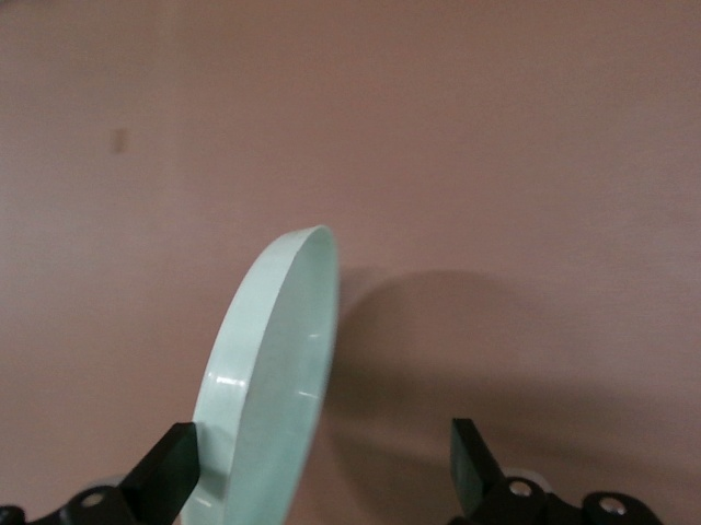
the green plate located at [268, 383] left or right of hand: Left.
